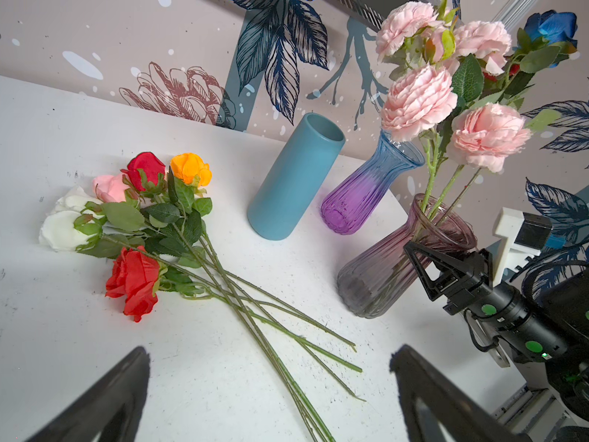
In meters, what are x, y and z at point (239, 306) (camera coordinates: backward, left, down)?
(-0.367, 0.083, 0.119)

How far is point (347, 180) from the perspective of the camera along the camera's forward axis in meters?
0.566

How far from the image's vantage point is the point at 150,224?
34.5 centimetres

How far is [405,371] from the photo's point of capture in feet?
0.302

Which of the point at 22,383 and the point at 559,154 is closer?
the point at 22,383

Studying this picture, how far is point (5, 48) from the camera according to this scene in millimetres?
378

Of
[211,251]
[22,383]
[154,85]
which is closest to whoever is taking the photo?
[22,383]

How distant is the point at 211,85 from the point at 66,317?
510 mm

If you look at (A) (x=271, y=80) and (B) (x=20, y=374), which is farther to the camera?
(A) (x=271, y=80)

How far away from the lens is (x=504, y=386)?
0.576 m

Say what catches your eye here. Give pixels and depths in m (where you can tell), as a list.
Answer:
- red rose (133, 279): 0.268 m
- smoky glass vase (374, 279)
- loose flowers (148, 229): 0.340 m
- blue-purple vase (366, 192): 0.535 m
- blue rose (552, 23)
- teal vase (295, 179): 0.389 m

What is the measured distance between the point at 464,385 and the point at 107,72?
91.1 centimetres

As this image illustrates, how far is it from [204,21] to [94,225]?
0.432 meters

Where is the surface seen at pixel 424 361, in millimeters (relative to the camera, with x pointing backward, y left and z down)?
(-86, -42, 43)

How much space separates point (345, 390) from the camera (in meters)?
0.383

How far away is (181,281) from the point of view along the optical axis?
13.20 inches

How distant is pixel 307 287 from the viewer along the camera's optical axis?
1.512 ft

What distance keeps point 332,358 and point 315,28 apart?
0.641 metres
